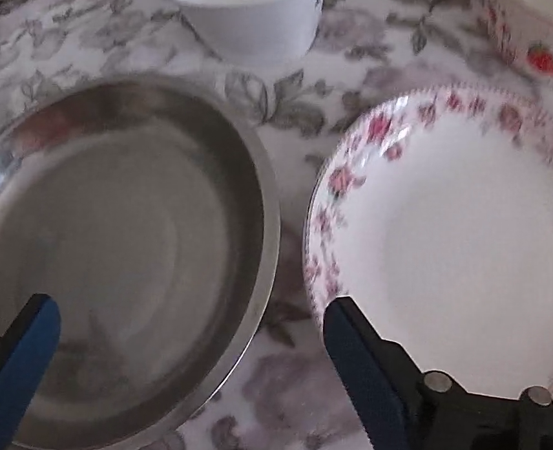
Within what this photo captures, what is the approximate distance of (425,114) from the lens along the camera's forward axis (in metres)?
0.20

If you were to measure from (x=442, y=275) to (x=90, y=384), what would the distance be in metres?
0.18

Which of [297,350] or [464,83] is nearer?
[297,350]

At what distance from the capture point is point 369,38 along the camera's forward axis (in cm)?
26.1

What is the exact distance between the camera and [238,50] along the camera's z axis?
0.25m

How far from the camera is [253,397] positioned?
0.17 meters

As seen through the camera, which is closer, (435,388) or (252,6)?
(435,388)

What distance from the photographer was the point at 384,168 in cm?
20.3

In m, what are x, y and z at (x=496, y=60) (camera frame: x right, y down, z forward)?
(0.165, -0.109, 0.236)

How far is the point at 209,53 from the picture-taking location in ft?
0.90

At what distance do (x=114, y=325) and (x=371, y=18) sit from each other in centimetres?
27.5

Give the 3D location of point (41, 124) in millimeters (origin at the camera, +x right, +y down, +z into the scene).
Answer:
(-162, -70, 236)

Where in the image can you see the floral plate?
[472, 246]

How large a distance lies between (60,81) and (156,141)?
13.4cm

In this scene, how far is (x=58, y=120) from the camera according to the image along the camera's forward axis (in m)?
0.24

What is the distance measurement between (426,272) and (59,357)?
0.636 feet

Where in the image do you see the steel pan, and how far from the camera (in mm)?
(101, 265), 208 mm

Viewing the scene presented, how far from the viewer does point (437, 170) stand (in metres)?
0.20
